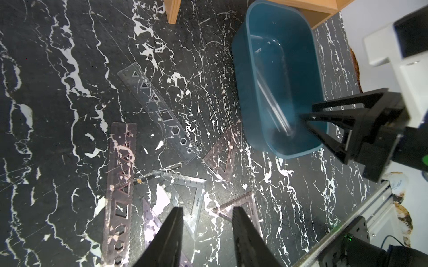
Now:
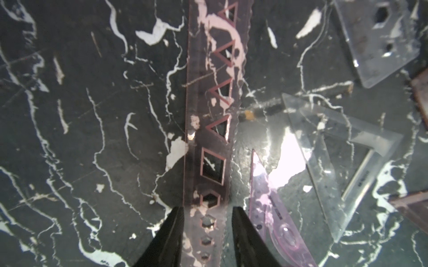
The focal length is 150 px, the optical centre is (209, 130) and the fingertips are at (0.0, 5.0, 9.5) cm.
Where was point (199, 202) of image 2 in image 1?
[113, 232]
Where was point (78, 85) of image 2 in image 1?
[48, 178]
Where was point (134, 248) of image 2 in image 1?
out of view
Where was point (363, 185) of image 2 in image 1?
[199, 205]
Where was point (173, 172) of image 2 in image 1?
[98, 217]
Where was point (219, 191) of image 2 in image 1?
[125, 223]
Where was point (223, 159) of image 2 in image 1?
[127, 204]
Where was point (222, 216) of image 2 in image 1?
[127, 239]
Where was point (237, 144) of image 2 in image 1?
[134, 196]
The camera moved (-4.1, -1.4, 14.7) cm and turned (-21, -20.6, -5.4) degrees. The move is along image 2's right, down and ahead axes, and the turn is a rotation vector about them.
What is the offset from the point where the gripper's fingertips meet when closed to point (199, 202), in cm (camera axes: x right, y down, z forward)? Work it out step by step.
In image 1: (113, 232)
Lens distortion: small, but non-square pixels can throw off triangulation
Estimated depth ≈ 10.3 cm
Right of the camera ≈ -0.7 cm
Down from the camera ≈ 4.6 cm
From the fingertips = (right, down, depth) - fingertips = (-0.7, 4.6, 10.3) - (0.0, 5.0, 9.5) = (-0.7, -0.4, 0.8) cm
Is that point where the fingertips would close? maybe
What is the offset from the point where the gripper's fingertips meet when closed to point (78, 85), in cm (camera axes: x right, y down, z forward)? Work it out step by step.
In image 1: (48, 178)
Lens distortion: small
With the camera's turn undone = (48, 178) rotated by (21, 20.6, 5.4) degrees = (136, 107)
Parallax in x = 136 - 78 = 58 px
Pixels from centre = 136 - 209 = -73 px
Depth = (focal length · move right - pixels from centre · move ahead) / parallax = (150 · (-4.1) - (-73) · 14.7) / 58 = (-615 - (-1073.1)) / 58 = 458.1 / 58 = 7.9 cm
Right of the camera ≈ -6.9 cm
Down from the camera ≈ -2.2 cm
From the fingertips = (right, down, depth) - fingertips = (-6.9, -2.2, 7.9) - (0.0, 5.0, 9.5) = (-6.9, -7.2, -1.6) cm
Is that point where the fingertips would close? no
